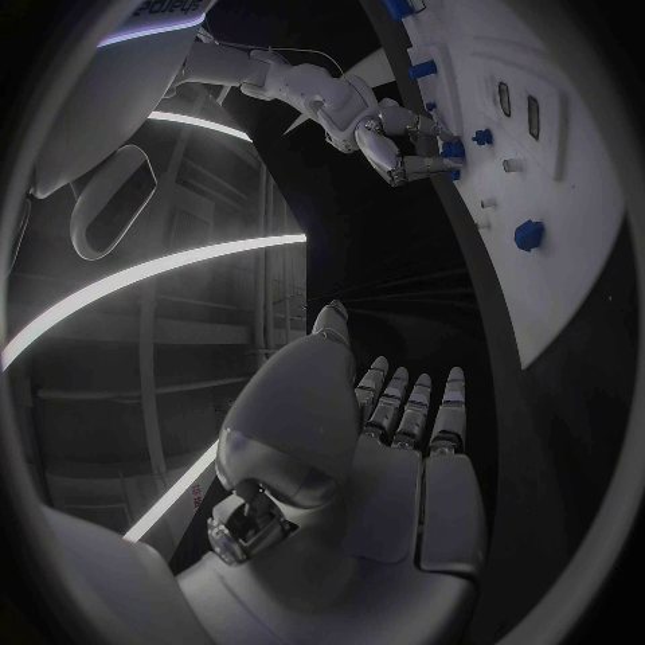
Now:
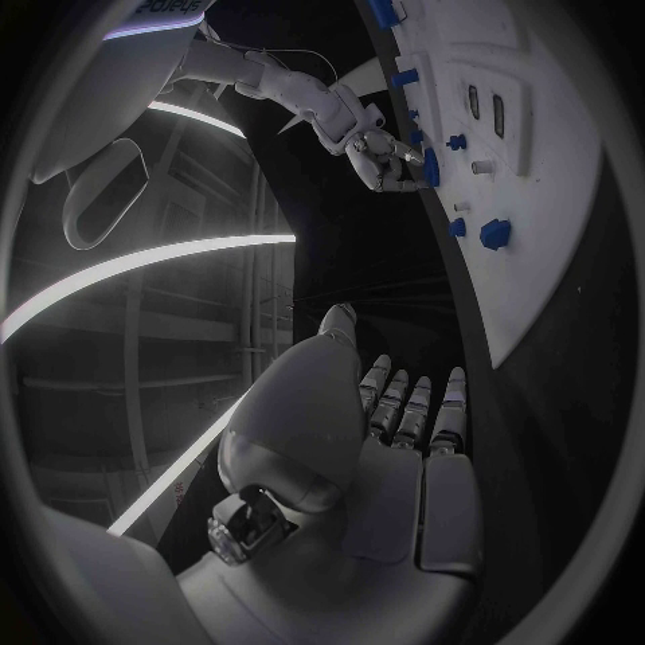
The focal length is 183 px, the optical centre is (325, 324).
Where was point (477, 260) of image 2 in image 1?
[505, 258]
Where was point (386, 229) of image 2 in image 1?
[398, 223]
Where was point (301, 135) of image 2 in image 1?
[307, 133]
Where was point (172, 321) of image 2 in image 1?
[186, 327]
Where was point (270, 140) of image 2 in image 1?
[276, 141]
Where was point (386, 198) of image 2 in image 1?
[399, 191]
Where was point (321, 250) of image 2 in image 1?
[333, 249]
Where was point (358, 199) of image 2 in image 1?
[368, 195]
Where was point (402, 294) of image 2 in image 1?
[417, 290]
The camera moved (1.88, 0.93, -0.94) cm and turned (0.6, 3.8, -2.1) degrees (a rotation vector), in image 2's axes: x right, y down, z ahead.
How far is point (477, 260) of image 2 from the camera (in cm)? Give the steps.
Match in image 1: (505, 258)
Lens distortion: too large to triangulate
Estimated depth ≈ 16.8 cm
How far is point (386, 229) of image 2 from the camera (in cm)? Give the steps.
Match in image 1: (398, 223)
Lens distortion: too large to triangulate
Estimated depth ≈ 122.2 cm
